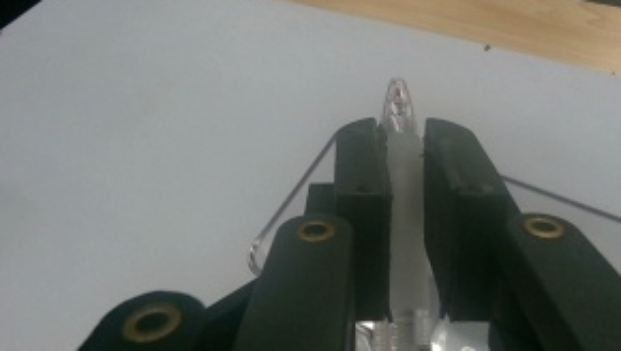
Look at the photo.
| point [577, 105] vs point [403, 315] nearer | Point [403, 315]. |
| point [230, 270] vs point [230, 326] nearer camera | Point [230, 326]. |
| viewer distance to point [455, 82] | 0.301m. |
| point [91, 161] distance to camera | 0.326m. |
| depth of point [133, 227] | 0.286m. |
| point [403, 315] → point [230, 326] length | 0.036m. |
